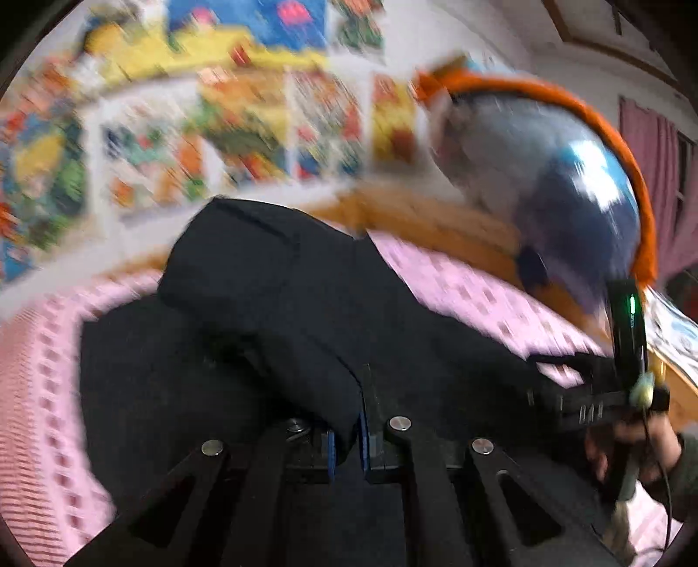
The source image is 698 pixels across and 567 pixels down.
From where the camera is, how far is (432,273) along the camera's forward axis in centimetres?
45.8

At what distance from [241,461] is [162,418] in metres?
0.138

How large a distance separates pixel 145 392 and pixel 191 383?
1.67 inches

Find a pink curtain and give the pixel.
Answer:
(646,175)

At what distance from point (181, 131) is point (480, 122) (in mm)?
684

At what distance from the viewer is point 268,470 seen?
0.055 meters

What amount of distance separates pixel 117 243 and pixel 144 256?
0.091 meters

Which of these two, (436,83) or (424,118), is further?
(424,118)

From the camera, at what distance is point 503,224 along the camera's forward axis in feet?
1.734

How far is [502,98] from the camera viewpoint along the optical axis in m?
0.342

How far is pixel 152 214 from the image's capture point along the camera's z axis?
52.9cm

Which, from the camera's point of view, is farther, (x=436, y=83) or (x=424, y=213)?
(x=424, y=213)

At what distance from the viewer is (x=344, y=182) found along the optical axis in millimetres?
867

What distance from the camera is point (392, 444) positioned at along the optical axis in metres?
0.070

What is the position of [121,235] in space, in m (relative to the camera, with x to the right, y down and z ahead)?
(-0.569, -0.172, 0.491)

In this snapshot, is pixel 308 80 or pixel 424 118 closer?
pixel 308 80

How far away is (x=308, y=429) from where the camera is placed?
75 millimetres

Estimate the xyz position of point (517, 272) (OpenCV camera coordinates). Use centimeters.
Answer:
(37.9, -6.8, 50.3)
